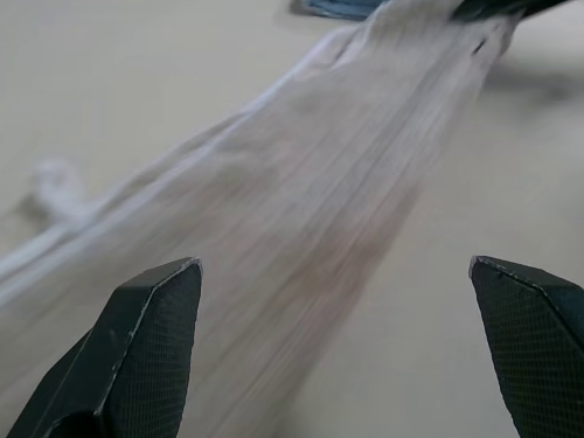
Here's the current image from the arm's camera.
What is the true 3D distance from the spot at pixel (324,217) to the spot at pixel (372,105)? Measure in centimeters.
Around 9.2 centimeters.
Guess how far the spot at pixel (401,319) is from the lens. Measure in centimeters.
Around 15.1 centimeters.
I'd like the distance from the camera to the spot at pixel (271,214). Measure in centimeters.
Around 17.8 centimeters.
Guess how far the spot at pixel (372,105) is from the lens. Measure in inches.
Around 9.6 inches.
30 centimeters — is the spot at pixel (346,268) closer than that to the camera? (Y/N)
Y.
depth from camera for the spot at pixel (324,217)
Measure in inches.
Around 7.1 inches.
